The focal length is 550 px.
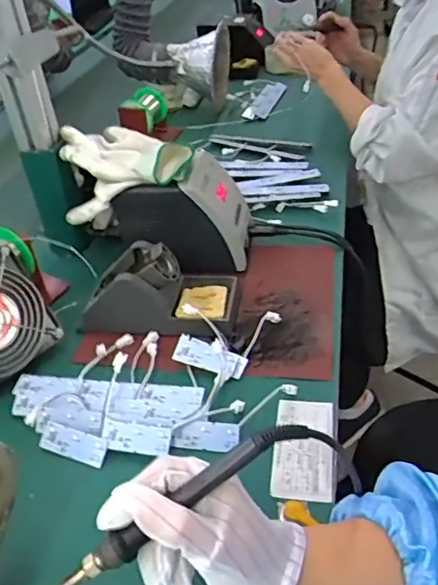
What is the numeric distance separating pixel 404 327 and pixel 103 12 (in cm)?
165.2

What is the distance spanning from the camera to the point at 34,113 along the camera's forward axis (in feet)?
2.12

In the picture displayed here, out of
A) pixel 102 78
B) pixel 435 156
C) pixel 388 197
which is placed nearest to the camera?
pixel 435 156

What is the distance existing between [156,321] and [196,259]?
12.4 centimetres

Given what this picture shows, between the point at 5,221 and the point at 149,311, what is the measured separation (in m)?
0.74

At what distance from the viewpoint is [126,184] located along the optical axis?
0.62 m

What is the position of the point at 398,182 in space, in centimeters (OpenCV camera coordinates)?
(29.8, -18.3, 90.0)

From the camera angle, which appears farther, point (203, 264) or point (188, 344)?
point (203, 264)

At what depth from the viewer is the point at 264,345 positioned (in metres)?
0.59

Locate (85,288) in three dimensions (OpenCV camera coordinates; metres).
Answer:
(-0.172, -0.006, 0.701)

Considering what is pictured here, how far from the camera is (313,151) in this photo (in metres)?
0.95

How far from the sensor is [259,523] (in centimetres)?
34.7

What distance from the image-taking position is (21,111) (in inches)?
25.23

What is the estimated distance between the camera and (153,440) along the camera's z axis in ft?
1.61

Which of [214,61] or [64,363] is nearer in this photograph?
[64,363]

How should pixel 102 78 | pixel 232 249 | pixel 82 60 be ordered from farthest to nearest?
pixel 82 60 → pixel 102 78 → pixel 232 249

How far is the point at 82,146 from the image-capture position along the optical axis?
2.146 feet

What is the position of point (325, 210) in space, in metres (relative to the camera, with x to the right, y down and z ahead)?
(0.151, -0.115, 0.768)

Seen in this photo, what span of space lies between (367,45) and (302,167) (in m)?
0.45

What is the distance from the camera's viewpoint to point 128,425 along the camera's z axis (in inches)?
19.76

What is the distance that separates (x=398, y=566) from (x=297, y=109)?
78.3 cm

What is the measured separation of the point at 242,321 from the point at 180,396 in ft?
0.44

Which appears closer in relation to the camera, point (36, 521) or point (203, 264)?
point (36, 521)
